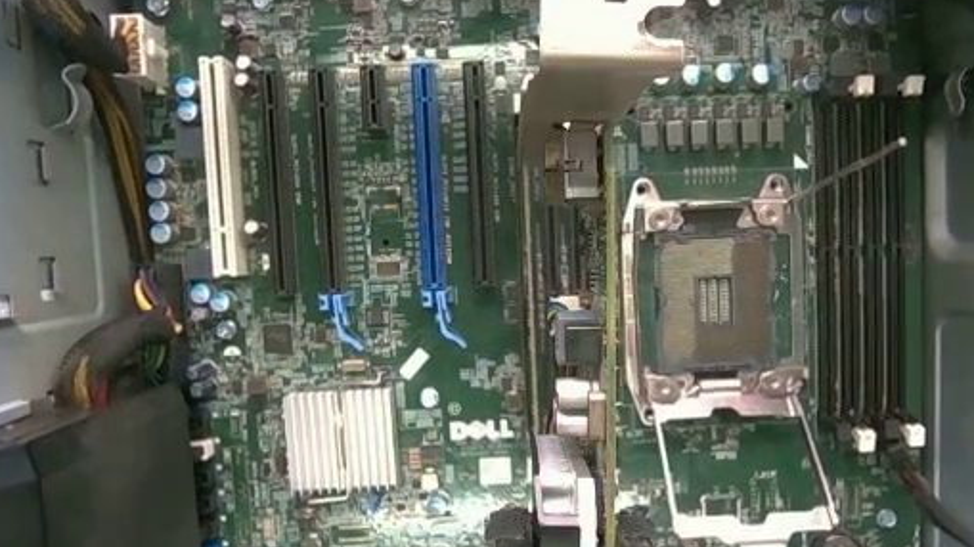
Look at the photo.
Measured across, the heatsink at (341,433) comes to 44 mm.
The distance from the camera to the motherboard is 304 mm.
